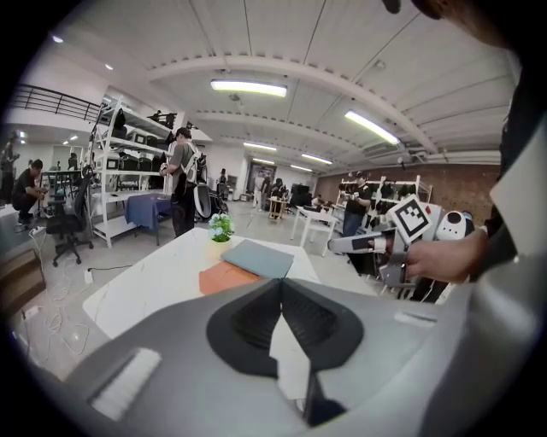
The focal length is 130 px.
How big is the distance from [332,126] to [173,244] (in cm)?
373.5

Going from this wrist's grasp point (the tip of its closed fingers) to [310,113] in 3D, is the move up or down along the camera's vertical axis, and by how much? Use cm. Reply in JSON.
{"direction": "up", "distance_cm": 238.1}

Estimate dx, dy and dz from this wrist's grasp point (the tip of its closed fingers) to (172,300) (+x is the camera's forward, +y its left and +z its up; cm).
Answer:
(14.8, 29.1, -17.3)

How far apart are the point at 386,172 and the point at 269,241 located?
3772mm

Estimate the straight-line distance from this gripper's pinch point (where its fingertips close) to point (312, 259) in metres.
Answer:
2.29

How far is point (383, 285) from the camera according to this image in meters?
1.61

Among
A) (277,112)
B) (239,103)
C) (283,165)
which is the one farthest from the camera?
(283,165)

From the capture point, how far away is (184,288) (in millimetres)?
313

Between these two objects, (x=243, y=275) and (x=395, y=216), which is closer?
(x=395, y=216)

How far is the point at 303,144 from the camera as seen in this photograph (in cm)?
428.4

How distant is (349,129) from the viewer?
8.254ft

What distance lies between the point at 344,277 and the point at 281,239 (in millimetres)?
1499

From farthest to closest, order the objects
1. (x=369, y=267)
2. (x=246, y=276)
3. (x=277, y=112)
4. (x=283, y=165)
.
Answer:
(x=283, y=165) → (x=277, y=112) → (x=246, y=276) → (x=369, y=267)

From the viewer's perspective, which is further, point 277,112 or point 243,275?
point 277,112

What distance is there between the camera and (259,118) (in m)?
2.94

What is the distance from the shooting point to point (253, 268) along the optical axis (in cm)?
36.3

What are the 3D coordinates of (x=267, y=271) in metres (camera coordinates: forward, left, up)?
(0.359, 0.026, -0.160)

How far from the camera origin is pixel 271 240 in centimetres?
267.5

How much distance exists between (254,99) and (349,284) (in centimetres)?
387.8

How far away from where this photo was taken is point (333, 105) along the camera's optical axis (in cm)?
185.6

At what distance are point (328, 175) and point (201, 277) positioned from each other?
5830 millimetres

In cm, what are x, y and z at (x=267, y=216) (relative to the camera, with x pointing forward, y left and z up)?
(458.3, 31.9, 3.5)

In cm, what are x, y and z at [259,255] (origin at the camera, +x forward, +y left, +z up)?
(43.6, 5.8, -13.4)

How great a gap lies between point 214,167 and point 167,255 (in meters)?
5.61

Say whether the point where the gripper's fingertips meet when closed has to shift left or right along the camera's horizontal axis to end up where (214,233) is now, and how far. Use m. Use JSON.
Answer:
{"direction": "left", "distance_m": 0.236}

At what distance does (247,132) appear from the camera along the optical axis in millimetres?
4022

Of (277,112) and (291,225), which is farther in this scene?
(291,225)
